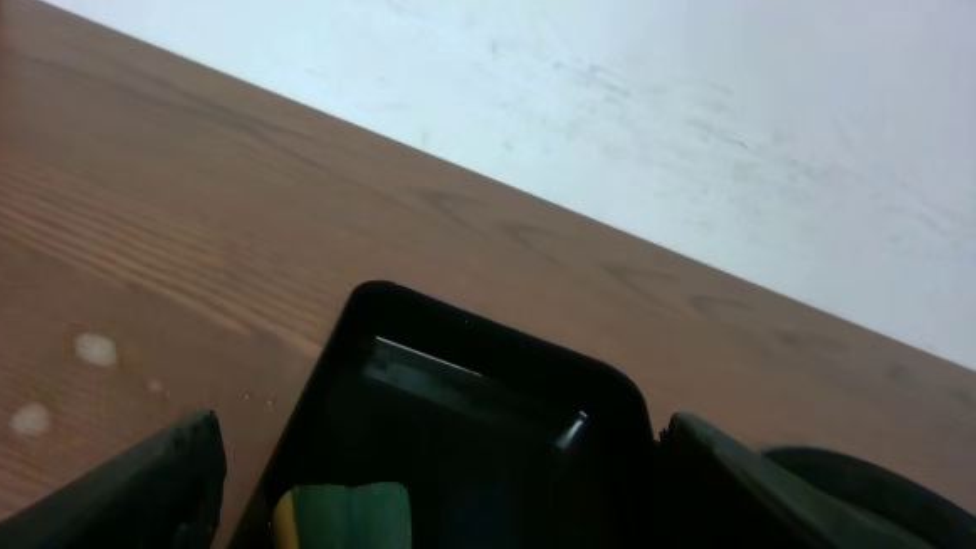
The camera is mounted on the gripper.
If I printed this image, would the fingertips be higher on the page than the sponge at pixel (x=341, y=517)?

yes

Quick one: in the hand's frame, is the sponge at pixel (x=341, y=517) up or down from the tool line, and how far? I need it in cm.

down: 12.4 cm

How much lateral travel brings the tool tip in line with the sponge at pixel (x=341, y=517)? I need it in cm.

left: 4.0 cm

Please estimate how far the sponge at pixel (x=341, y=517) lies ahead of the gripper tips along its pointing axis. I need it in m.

0.079 m

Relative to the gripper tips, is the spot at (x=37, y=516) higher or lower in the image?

lower

